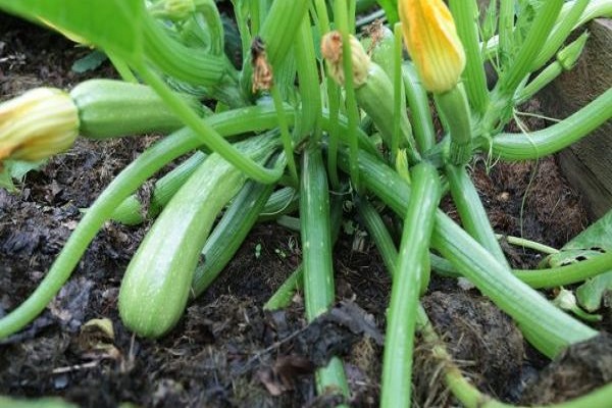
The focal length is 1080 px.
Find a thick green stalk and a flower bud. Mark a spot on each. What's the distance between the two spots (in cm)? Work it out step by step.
Thick green stalk: at (478, 264), depth: about 84.3 cm
Flower bud: at (338, 60), depth: about 82.4 cm
Offset in the image plane: about 19.1 cm
Depth offset = 84.3 - 82.4 = 1.9 cm
Total distance = sqrt(offset in the image plane^2 + depth offset^2) = sqrt(19.1^2 + 1.9^2) = 19.2 cm
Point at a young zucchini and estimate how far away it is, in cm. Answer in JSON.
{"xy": [180, 243], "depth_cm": 86.0}
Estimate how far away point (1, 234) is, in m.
0.97
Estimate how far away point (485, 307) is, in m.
0.88
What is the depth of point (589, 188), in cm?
112.8
